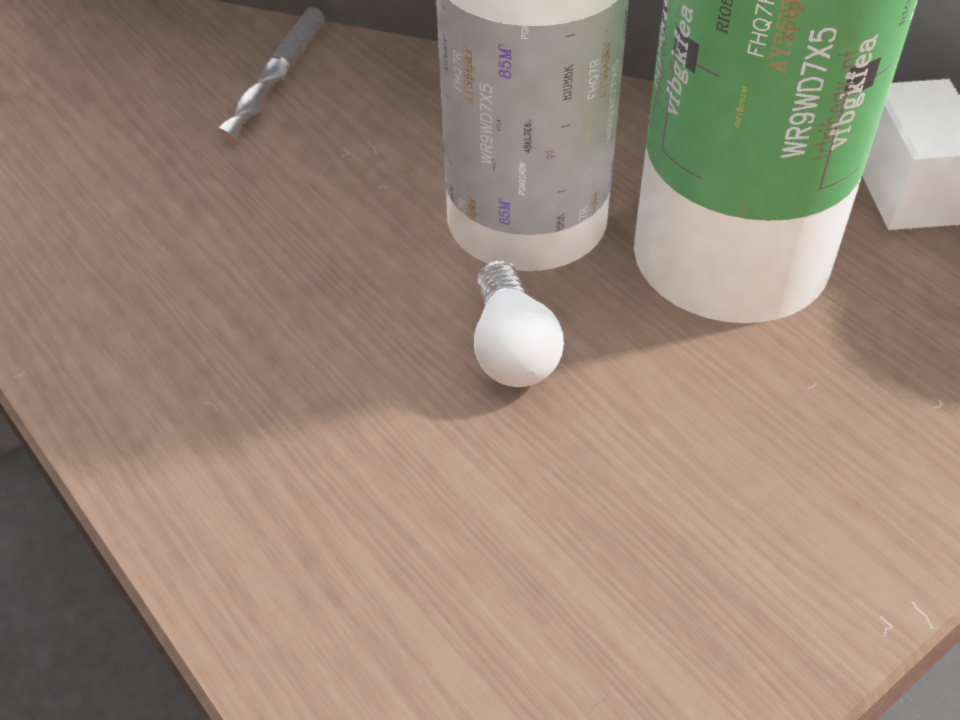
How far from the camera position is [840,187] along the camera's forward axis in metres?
0.29

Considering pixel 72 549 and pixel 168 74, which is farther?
pixel 72 549

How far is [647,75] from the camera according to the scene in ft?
1.32

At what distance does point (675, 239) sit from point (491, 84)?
68 mm

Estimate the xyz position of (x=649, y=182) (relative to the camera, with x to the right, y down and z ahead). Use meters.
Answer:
(0.048, -0.050, 0.316)

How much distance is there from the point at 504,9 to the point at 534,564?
136 mm

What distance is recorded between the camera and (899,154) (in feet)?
1.10

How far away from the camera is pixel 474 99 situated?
11.76 inches

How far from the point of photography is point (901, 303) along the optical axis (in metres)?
0.33

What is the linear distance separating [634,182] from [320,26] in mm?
141

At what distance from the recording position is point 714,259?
0.31m

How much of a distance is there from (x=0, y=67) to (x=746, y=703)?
13.47 inches

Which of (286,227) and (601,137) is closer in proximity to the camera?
(601,137)

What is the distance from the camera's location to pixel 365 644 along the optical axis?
0.26 m

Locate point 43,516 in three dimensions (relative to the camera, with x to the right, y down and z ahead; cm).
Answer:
(-52.3, 18.8, 133.9)

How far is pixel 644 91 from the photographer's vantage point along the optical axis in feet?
1.31

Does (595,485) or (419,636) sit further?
(595,485)

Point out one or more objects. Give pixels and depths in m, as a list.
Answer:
- bulb (514, 330): 0.293 m
